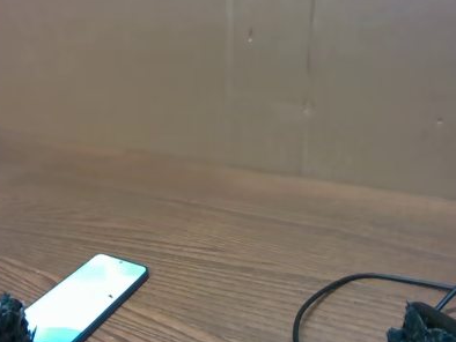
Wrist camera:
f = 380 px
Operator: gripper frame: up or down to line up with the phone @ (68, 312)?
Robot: Down.
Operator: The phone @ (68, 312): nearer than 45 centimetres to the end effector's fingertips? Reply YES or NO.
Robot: YES.
